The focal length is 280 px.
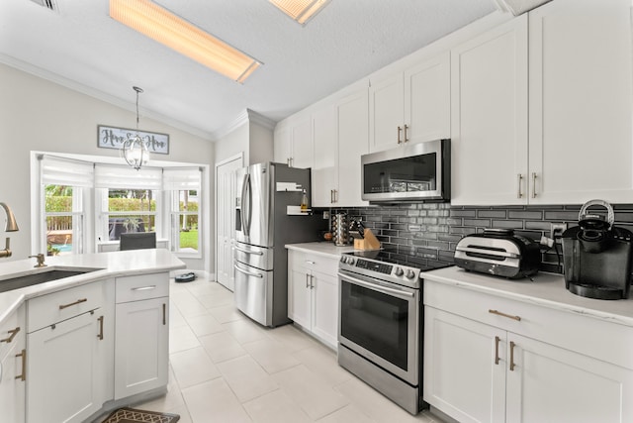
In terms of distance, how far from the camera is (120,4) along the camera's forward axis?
229cm

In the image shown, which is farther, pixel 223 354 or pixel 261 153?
pixel 261 153

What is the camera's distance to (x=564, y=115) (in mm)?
1543

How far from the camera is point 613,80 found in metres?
1.39

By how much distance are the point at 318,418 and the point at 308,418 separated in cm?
7

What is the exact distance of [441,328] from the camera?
1740 mm

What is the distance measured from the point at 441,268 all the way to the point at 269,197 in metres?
1.93

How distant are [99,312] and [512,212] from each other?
9.28ft

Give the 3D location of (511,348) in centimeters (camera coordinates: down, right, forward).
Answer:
(68, 98, 142)

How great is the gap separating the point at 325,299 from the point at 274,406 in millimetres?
979

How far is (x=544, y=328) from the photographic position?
1.32 meters

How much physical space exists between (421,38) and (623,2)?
1089 mm

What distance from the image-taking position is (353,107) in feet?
9.37

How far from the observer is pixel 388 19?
79.0 inches

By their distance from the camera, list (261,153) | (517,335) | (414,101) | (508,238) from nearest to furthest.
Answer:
(517,335), (508,238), (414,101), (261,153)

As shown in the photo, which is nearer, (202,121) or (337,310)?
(337,310)

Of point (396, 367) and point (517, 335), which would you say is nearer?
point (517, 335)

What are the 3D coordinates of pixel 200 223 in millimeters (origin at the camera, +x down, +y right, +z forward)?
(231, -2266, 5547)

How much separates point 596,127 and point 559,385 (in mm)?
1262

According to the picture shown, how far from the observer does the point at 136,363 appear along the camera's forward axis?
1915mm

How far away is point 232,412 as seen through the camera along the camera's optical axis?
73.7 inches

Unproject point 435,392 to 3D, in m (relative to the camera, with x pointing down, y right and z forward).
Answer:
(1.13, 0.74, 1.77)

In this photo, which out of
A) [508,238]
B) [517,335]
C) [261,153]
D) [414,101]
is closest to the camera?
[517,335]
